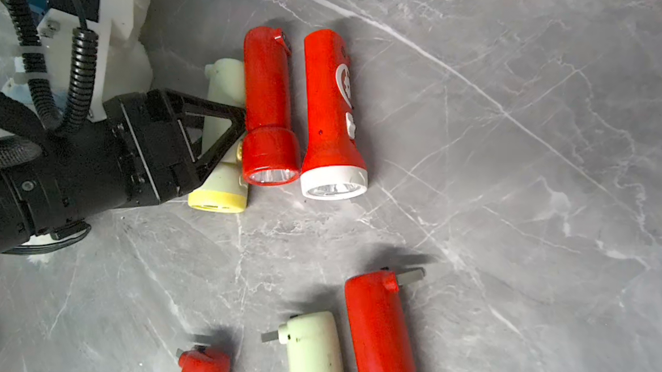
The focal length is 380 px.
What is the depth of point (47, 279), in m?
0.430
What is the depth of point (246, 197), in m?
0.314
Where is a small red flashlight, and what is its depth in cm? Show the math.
Position in the image: (271, 153)
Edges: (263, 26), (271, 185)
Span in pixels = sqrt((271 - 263)^2 + (185 - 26)^2) = 159 px
Actual span ≈ 12.3 cm
Depth = focal length * actual span / span in pixels = 380 * 12.3 / 159 = 29.4 cm
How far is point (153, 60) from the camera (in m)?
0.414
